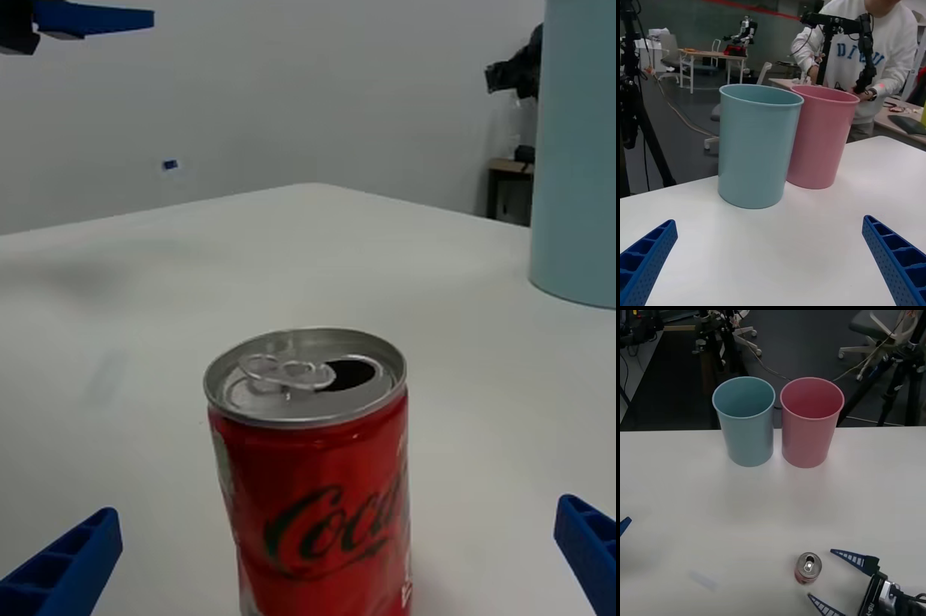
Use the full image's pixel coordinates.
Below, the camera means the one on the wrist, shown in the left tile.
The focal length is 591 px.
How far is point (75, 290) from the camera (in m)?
0.548
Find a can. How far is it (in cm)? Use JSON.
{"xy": [314, 514], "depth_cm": 13.9}
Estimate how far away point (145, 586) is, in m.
0.221
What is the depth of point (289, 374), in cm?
15.4
